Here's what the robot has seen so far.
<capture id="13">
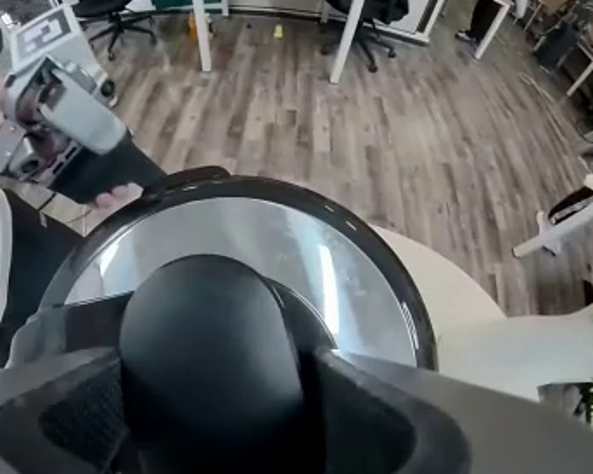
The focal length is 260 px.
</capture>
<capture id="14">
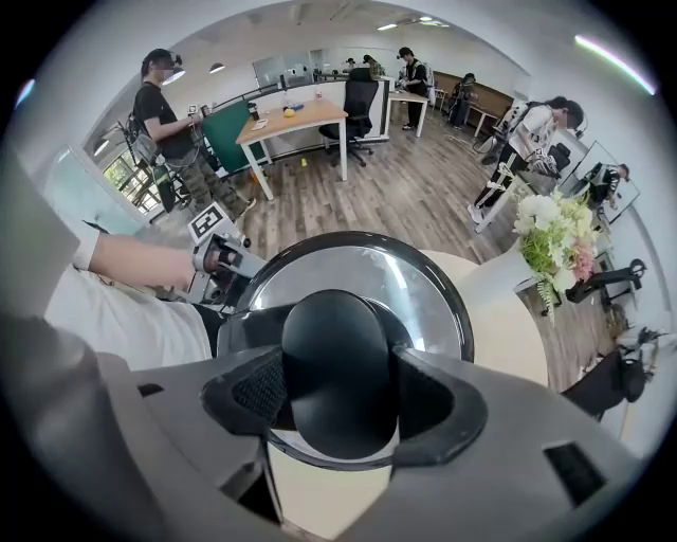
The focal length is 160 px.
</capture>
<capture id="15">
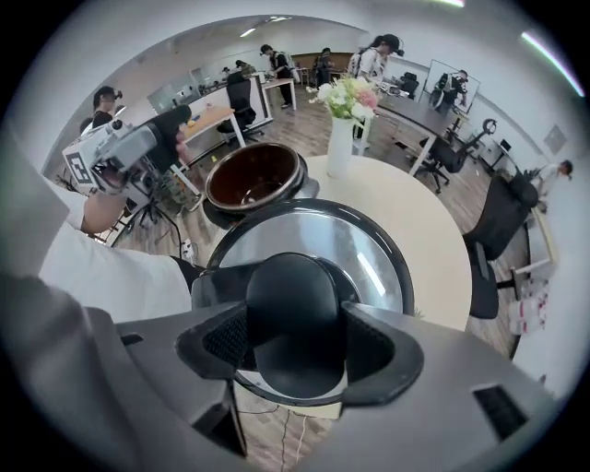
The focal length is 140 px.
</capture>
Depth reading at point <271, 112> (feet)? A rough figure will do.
9
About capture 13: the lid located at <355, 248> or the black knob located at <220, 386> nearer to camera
black knob
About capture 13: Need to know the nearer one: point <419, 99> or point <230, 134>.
point <230, 134>
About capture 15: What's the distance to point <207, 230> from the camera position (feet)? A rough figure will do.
5
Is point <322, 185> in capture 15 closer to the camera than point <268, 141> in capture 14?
yep
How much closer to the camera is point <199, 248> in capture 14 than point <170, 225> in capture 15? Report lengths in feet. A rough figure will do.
4
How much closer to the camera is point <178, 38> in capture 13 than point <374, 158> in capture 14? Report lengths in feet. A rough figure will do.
1
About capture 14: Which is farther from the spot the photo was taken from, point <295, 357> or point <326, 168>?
point <326, 168>
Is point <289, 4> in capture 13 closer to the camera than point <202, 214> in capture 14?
nope
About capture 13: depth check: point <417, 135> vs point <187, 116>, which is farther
point <417, 135>
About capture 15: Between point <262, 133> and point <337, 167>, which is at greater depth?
point <262, 133>
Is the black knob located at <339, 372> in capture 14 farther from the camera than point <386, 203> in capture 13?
nope
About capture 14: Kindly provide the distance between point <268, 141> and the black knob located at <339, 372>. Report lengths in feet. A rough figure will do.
9
